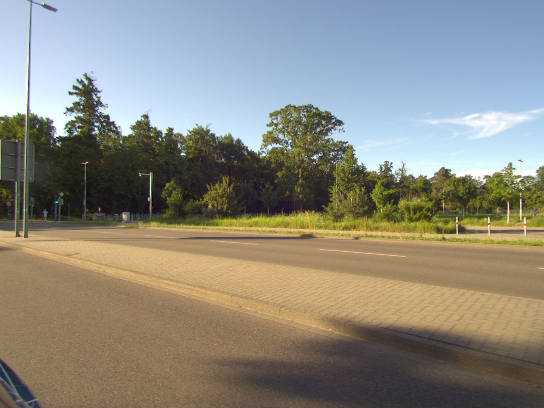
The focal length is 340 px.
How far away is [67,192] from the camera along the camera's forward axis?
6298cm

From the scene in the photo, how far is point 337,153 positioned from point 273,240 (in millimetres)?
56824

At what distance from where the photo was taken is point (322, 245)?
14.0m

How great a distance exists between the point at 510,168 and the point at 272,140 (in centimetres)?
4454

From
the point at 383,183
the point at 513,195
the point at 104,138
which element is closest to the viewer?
the point at 513,195

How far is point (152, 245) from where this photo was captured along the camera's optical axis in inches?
617

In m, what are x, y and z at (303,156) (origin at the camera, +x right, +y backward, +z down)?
(6.18, -66.62, -9.04)

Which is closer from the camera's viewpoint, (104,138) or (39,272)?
(39,272)

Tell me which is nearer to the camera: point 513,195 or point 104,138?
point 513,195

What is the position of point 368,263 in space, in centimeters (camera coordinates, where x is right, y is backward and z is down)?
(259, -911, 155)

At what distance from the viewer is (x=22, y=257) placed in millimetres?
12471

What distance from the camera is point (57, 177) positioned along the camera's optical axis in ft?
183

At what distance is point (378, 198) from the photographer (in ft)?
148

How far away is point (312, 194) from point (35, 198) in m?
52.4

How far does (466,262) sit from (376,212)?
1798 cm

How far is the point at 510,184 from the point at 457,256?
31.9 m

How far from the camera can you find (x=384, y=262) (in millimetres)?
9013

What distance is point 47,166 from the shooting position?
194 feet

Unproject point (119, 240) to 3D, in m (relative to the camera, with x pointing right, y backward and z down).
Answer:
(-8.61, -19.20, 2.01)

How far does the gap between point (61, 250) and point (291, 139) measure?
208 feet

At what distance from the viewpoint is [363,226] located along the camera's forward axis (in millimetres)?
21703

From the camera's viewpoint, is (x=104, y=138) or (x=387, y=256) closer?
(x=387, y=256)

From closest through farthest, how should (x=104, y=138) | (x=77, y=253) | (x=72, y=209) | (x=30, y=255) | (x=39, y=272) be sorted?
(x=39, y=272) < (x=77, y=253) < (x=30, y=255) < (x=72, y=209) < (x=104, y=138)
